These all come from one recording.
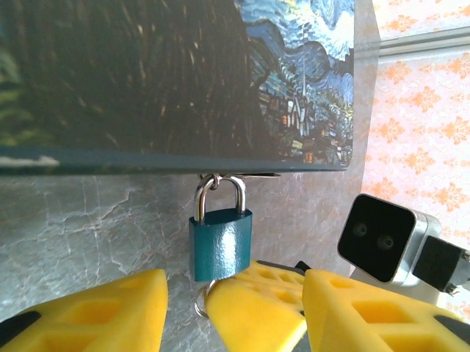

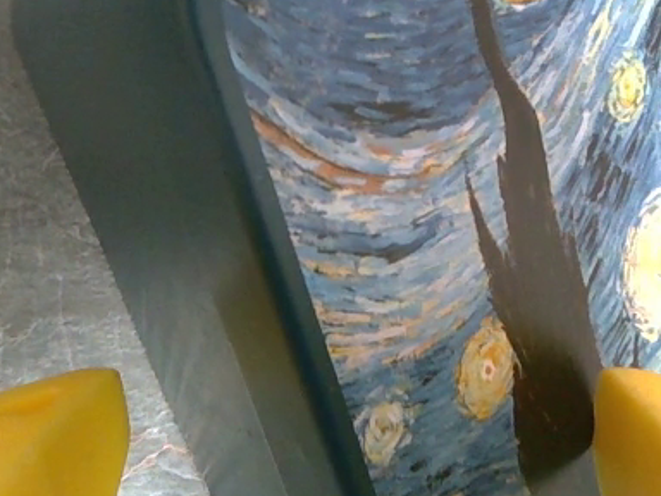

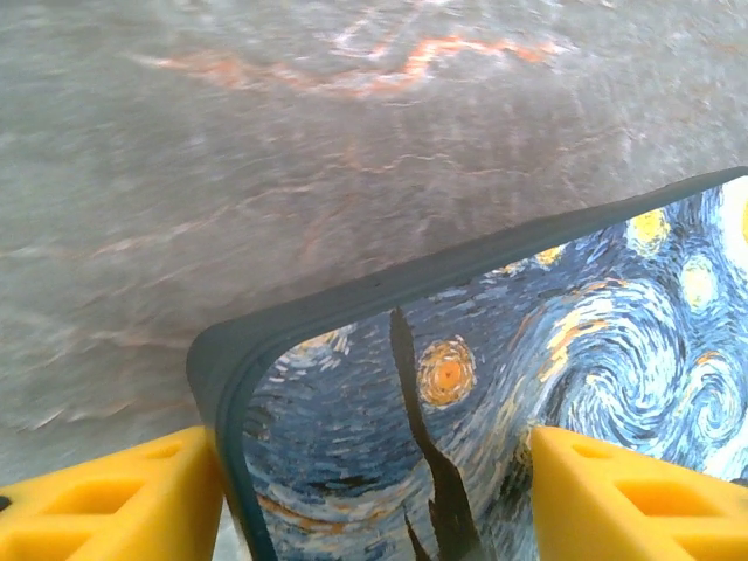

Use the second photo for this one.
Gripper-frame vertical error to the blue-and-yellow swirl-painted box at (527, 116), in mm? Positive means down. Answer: -42
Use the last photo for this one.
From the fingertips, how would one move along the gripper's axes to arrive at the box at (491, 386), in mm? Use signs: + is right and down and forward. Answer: (+23, -15, +3)
